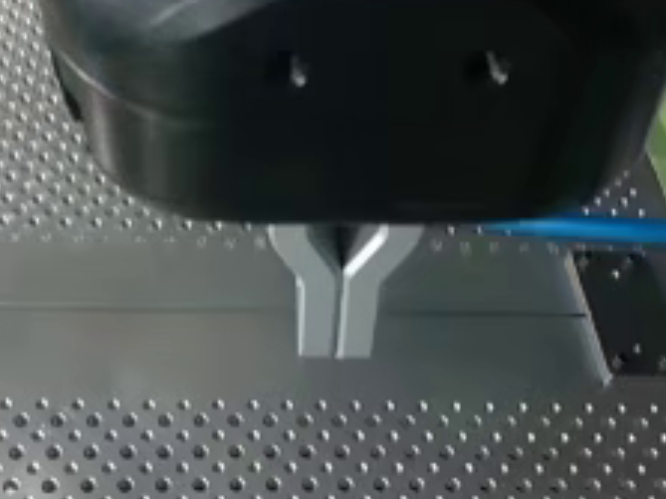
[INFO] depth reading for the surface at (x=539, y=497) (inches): 20.0
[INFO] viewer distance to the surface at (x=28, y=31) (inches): 28.0
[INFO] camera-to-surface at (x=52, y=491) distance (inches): 18.4
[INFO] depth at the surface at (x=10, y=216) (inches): 23.1
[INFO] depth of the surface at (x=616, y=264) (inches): 24.6
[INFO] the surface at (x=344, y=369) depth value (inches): 21.5
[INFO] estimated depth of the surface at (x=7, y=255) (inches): 22.2
